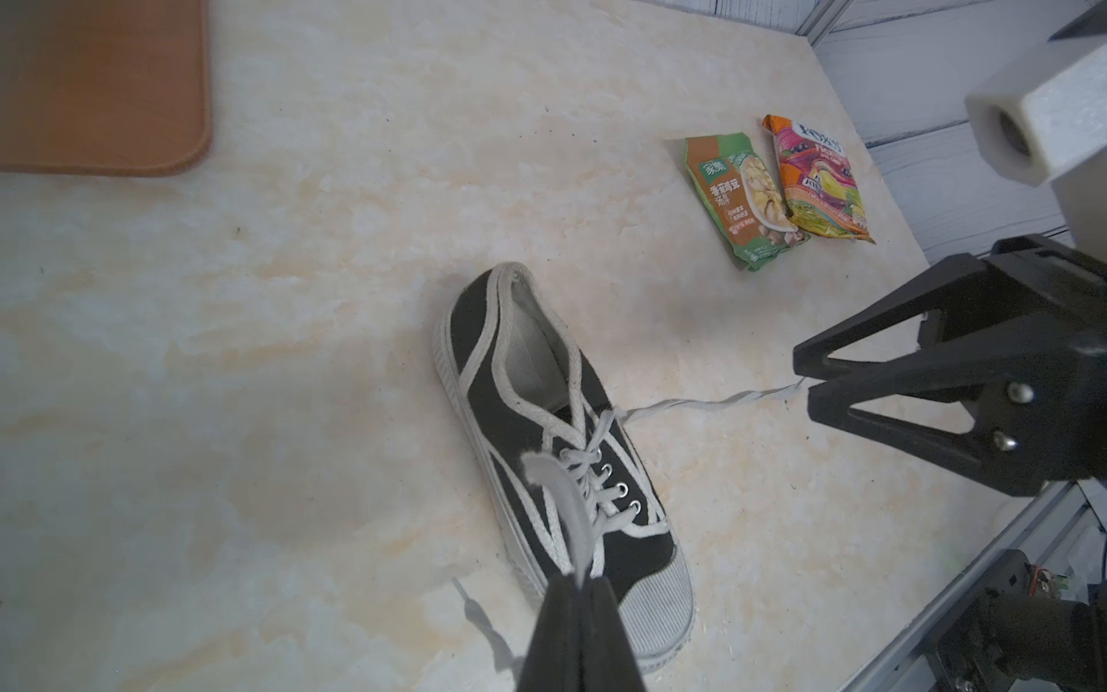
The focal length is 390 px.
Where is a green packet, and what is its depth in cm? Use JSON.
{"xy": [735, 185], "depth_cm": 41.1}
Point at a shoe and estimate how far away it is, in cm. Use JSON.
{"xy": [490, 327], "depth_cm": 22.5}
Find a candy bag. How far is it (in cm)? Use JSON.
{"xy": [816, 176], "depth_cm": 44.5}
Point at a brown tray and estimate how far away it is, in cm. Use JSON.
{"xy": [105, 92], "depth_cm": 22.5}
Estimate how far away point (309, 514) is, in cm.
20.7
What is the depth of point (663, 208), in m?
0.380
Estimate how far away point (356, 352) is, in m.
0.240
